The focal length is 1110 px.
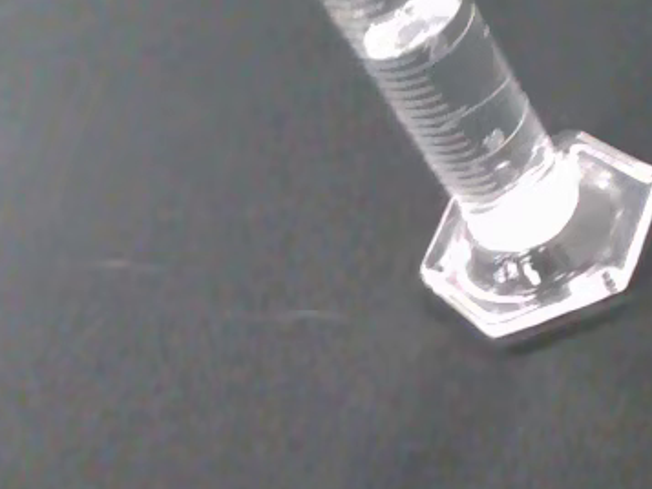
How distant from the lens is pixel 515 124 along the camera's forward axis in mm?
243

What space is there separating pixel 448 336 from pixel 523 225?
0.03 m

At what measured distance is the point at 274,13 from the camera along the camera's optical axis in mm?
417

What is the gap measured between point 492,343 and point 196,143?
162 mm

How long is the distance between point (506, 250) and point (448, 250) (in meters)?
0.02

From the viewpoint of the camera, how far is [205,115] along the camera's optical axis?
1.300ft

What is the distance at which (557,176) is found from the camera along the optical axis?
25.9cm

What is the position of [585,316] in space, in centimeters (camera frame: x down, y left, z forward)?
(1.7, -5.9, 25.3)

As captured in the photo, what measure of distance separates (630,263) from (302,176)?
12.3 centimetres

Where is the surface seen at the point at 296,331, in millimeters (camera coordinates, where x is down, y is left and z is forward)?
(24, 8, 301)

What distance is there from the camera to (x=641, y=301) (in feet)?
0.81

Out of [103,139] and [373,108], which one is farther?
[103,139]

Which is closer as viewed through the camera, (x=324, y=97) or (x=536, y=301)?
(x=536, y=301)

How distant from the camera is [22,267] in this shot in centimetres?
39.5

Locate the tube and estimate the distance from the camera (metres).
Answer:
(420, 55), 0.224 metres

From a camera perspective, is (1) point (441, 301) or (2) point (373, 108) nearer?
(1) point (441, 301)

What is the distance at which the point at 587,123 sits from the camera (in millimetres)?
294

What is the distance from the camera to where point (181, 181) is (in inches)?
14.84
